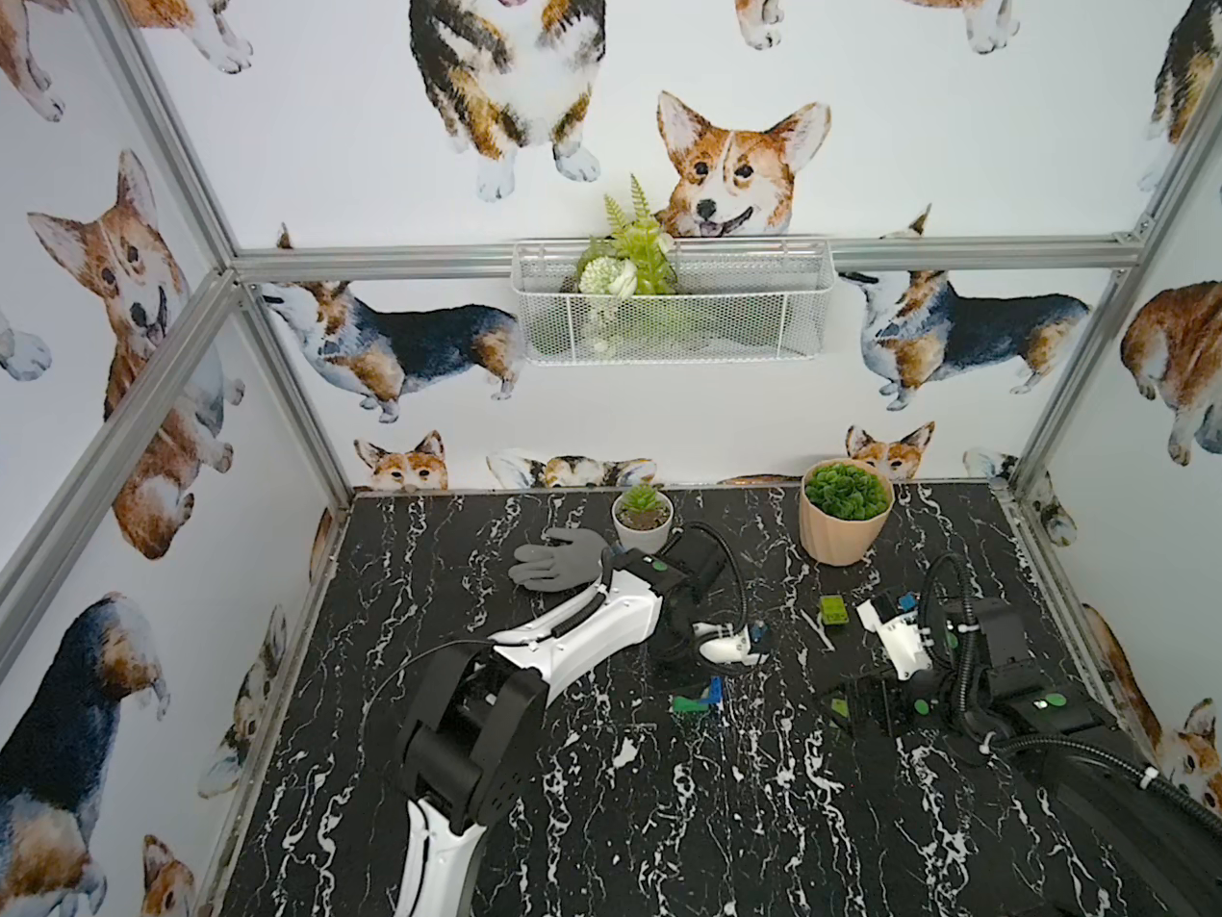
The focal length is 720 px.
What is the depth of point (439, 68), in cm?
79.8
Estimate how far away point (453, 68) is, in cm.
79.9
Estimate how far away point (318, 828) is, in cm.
87.8
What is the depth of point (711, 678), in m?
0.832
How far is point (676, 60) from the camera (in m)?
0.798
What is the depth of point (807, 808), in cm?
88.8
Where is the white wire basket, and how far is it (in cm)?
(735, 296), 85.9 cm
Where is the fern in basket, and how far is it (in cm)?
(629, 277), 83.4 cm
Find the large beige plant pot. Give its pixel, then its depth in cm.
(846, 503), 106.7 cm
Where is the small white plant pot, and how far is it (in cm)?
(642, 517), 109.5 cm
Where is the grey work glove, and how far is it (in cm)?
(556, 566), 109.7 cm
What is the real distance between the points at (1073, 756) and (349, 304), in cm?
101.5
